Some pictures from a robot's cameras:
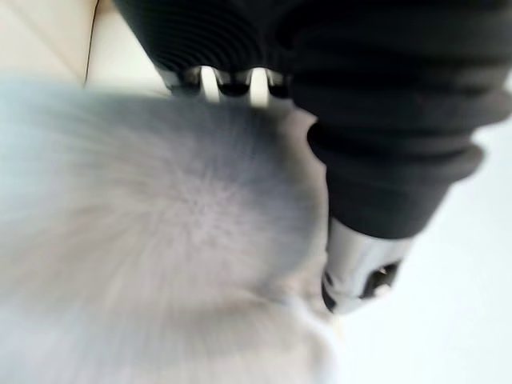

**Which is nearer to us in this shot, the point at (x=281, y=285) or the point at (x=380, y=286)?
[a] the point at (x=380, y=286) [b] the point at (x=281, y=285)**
a

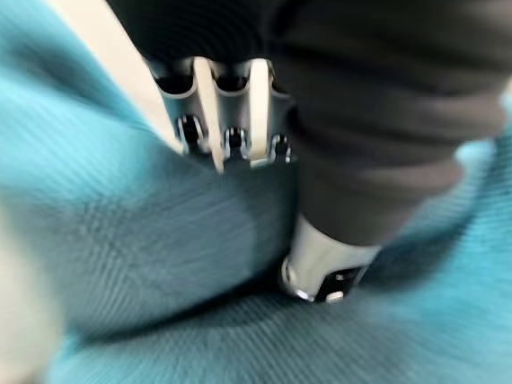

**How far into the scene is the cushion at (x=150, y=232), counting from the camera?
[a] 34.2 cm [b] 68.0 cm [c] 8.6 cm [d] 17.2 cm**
c

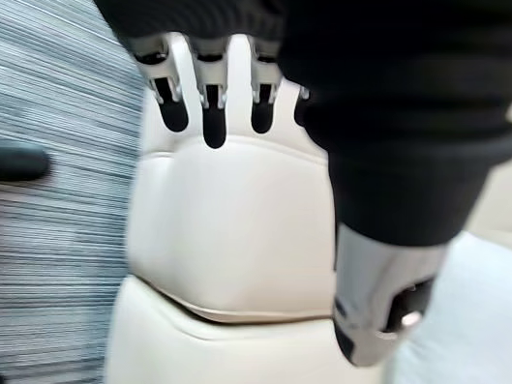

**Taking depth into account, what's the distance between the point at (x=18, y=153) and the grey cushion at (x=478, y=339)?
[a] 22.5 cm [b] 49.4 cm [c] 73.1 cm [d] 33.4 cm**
c

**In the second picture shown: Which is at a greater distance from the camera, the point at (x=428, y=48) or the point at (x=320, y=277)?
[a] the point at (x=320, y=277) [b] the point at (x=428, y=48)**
a

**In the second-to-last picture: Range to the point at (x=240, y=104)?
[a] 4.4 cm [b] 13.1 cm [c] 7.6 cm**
b

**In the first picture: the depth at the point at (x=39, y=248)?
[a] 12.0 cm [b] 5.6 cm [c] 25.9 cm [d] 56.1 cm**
a

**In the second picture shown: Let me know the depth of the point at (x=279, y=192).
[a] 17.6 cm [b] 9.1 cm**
b

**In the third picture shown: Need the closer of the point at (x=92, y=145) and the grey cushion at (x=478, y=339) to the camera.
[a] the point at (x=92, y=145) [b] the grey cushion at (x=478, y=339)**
b

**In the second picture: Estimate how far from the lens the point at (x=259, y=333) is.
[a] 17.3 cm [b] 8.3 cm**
b

